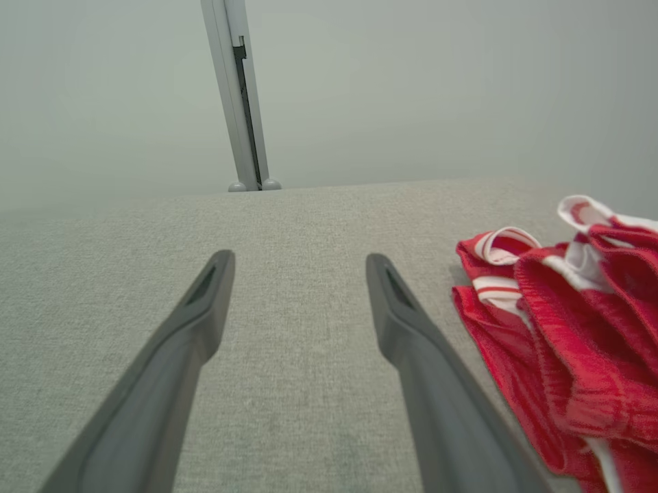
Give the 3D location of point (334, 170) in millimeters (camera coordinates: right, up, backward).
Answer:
(10, 153, -674)

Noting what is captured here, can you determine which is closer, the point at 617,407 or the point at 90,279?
the point at 617,407

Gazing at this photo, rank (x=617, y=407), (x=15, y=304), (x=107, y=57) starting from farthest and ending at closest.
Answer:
(x=107, y=57) > (x=15, y=304) > (x=617, y=407)

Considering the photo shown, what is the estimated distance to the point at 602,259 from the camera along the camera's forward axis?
135 mm

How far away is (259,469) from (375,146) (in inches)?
23.17

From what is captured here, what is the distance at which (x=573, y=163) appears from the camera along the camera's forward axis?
2.181 feet

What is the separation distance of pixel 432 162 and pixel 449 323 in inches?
20.25

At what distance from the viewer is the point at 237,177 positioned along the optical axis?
67.4 cm

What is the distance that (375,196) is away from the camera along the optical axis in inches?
14.30

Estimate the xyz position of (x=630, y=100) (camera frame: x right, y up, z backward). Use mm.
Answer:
(530, 256, -600)

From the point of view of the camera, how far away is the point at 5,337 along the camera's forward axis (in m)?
0.206

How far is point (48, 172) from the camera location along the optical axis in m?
0.647

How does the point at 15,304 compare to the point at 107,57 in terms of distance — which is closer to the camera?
the point at 15,304

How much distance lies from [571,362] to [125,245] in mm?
321

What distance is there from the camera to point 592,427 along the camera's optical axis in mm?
117

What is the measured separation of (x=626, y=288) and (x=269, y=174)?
2.038 ft

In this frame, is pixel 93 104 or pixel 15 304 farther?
pixel 93 104

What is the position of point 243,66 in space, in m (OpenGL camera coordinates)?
(-0.147, 0.311, -0.561)

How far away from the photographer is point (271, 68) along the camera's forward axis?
0.563 meters

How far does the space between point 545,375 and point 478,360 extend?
0.045 m

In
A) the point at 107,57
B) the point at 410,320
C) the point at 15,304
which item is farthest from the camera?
the point at 107,57

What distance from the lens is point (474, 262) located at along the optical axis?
0.222m

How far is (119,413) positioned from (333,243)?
0.230 meters
